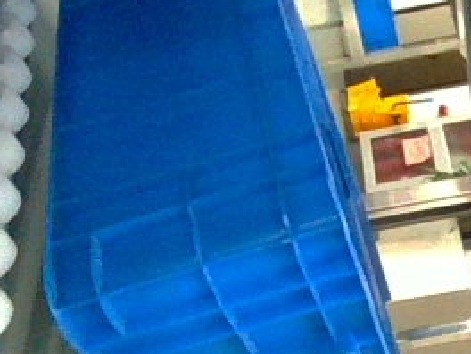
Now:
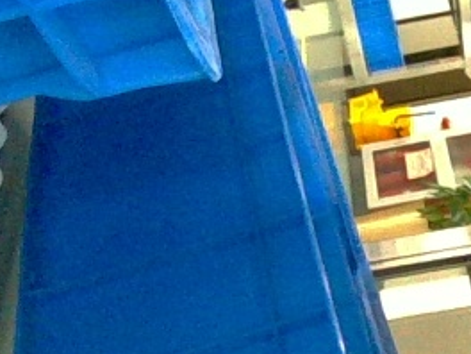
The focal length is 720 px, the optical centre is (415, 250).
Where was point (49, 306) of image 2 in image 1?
[77, 138]
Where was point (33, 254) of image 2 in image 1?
[61, 103]
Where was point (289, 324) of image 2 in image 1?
[282, 141]
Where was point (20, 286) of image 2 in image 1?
[51, 126]
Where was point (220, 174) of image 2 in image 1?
[222, 39]
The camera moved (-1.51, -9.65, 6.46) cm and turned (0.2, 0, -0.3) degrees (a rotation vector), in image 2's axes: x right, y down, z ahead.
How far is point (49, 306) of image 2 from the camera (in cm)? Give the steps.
In image 1: (77, 138)
Lens distortion: small
Without the rotation = (77, 138) rotated by (-0.2, 0, 0.3) degrees = (78, 139)
Parallax in y = 139 − 306 = -167 px
Pixels from centre = 139 − 250 = -111 px
Depth = (focal length × move down − pixels from centre × move ahead) ÷ parallax = (720 × (-9.65) − (-111) × 6.46) ÷ (-167) = (-6948 − (-717.06)) ÷ (-167) = -6230.94 ÷ (-167) = 37.3 cm
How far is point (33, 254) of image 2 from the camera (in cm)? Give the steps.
In image 1: (61, 103)
Lens distortion: small
Without the rotation = (61, 103) rotated by (-0.2, 0, 0.3) degrees = (62, 104)
Parallax in y = 104 − 254 = -150 px
Pixels from centre = 104 − 250 = -146 px
Depth = (focal length × move down − pixels from centre × move ahead) ÷ parallax = (720 × (-9.65) − (-146) × 6.46) ÷ (-150) = (-6948 − (-943.16)) ÷ (-150) = -6004.84 ÷ (-150) = 40.0 cm
